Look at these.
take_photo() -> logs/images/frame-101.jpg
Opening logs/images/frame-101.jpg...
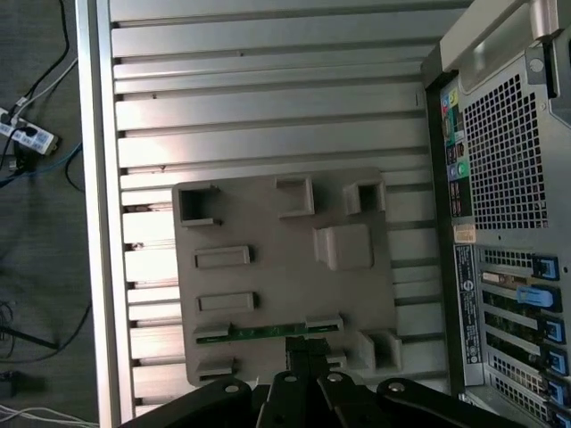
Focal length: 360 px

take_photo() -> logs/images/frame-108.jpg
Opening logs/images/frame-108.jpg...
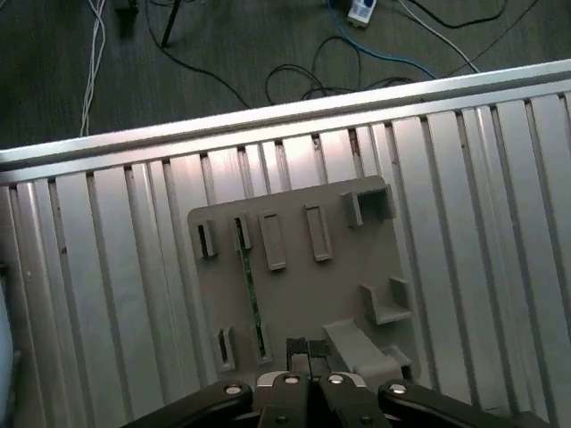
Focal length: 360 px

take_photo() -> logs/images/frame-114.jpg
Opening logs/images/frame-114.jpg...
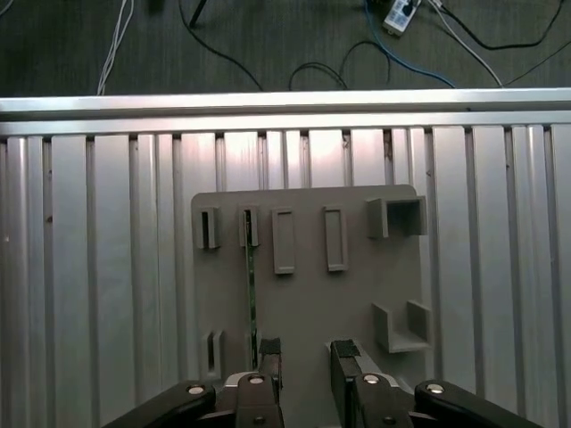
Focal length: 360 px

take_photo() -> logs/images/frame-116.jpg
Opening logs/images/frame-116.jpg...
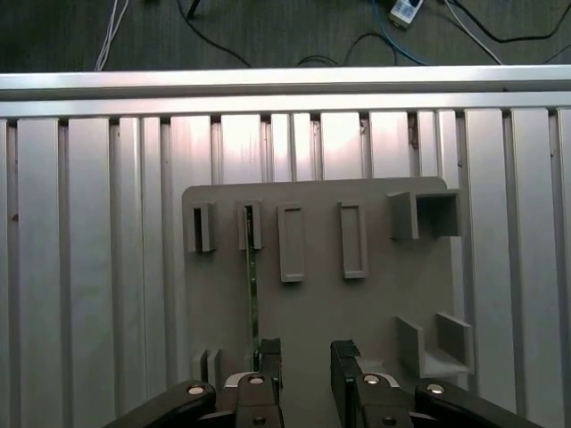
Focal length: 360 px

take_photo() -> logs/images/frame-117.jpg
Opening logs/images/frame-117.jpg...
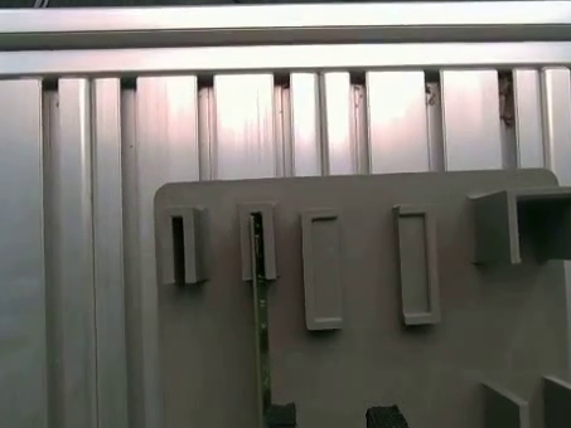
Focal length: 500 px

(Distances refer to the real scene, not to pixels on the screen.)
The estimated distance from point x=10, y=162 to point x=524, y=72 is 27.5 cm.
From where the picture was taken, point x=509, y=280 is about 25.0 cm away.
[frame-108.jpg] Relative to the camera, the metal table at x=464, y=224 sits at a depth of 37.9 cm.
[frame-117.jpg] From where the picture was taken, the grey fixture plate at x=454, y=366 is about 24.6 cm away.
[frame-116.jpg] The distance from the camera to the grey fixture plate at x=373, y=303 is 27.3 cm.
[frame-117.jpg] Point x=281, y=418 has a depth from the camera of 13.9 cm.
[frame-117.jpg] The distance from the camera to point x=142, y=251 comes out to 25.8 cm.
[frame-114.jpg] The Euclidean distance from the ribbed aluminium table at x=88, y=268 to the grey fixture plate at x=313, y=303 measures 20.9 cm.
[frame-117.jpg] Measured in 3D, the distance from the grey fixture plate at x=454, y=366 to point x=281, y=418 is 14.0 cm.
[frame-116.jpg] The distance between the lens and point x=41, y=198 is 27.4 cm.
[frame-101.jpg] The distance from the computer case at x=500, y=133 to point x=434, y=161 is 8.6 cm.
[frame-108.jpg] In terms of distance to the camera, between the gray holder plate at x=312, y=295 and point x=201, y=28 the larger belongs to point x=201, y=28.
